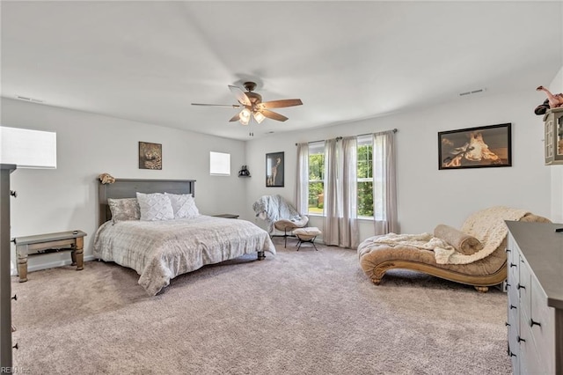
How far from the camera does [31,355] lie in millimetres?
1856

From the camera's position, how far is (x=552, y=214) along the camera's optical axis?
326 centimetres

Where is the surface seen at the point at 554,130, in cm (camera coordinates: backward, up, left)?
(-160, 35, -168)

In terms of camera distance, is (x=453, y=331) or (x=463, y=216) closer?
(x=453, y=331)

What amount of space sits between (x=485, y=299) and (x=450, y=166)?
6.69 ft

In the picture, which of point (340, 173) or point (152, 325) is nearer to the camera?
point (152, 325)

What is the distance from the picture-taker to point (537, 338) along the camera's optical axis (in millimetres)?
940

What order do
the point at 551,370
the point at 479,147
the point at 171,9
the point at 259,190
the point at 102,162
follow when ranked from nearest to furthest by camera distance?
the point at 551,370 → the point at 171,9 → the point at 479,147 → the point at 102,162 → the point at 259,190

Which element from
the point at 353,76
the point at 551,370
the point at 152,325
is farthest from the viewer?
the point at 353,76

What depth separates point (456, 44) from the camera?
232 centimetres

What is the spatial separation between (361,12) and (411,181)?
3222mm

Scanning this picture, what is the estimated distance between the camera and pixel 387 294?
2871mm

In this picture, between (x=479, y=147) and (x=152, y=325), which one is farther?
(x=479, y=147)

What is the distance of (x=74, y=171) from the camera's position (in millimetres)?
4172

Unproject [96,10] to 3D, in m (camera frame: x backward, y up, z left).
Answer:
(-1.85, 1.26, 1.31)

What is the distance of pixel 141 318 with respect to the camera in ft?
7.83

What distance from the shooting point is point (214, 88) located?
10.7ft

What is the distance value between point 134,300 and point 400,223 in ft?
13.4

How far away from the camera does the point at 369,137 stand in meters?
4.91

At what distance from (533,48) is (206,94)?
3497 mm

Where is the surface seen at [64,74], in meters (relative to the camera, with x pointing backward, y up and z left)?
(-2.85, 1.24, 2.38)

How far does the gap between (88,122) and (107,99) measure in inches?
39.8

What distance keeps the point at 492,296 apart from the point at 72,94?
563cm
